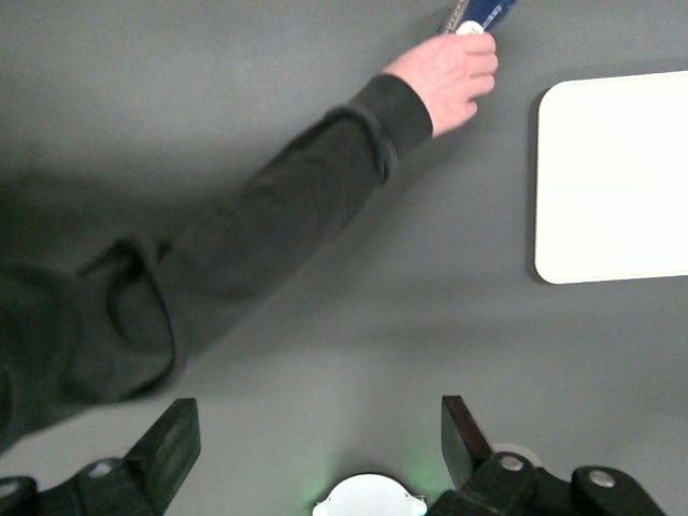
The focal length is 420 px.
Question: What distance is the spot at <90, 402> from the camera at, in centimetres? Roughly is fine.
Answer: 15cm or so.

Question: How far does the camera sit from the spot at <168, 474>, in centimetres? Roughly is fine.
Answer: It's roughly 11cm from the lens.

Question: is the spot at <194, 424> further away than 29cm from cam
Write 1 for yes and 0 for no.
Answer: 0

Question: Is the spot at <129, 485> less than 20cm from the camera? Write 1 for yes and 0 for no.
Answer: 1

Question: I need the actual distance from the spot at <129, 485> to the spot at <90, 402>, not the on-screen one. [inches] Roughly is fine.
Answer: Just about 3in.

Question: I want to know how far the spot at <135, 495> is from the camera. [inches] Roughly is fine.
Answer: Depth: 3in.

